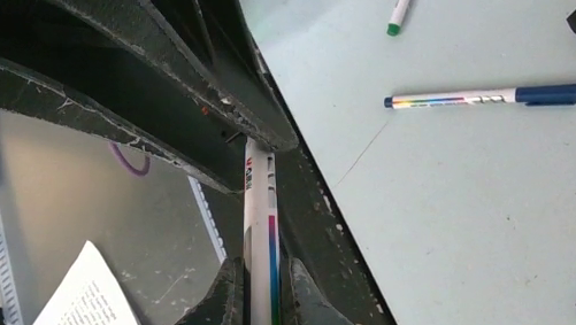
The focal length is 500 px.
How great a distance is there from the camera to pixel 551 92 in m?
0.356

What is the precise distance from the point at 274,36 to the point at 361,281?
256 mm

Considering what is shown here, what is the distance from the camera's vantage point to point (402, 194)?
0.406 m

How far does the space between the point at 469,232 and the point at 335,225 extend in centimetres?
11.1

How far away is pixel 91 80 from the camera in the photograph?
0.153 meters

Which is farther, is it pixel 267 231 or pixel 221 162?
pixel 221 162

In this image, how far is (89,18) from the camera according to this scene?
0.431 ft

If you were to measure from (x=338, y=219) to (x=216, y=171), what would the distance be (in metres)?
0.276

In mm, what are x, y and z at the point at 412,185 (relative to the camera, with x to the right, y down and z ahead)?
(100, 19, 404)

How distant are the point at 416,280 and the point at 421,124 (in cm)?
12.6

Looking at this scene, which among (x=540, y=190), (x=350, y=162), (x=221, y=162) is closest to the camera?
(x=221, y=162)

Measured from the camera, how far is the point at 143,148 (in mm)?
163

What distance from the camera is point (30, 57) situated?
0.139 metres

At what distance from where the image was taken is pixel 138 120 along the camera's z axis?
0.520 ft

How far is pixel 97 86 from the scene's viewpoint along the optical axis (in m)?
0.153

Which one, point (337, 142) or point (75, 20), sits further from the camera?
point (337, 142)

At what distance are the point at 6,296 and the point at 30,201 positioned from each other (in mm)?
139

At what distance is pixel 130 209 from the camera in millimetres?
562

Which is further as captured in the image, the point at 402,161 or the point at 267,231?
the point at 402,161

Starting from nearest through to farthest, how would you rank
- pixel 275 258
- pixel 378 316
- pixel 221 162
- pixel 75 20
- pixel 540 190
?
pixel 275 258
pixel 75 20
pixel 221 162
pixel 540 190
pixel 378 316

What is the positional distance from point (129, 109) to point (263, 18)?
381 millimetres

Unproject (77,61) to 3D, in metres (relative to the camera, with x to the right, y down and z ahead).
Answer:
(-0.065, -0.031, 0.153)

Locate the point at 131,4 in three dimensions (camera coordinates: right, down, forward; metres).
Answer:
(-0.041, -0.041, 0.131)
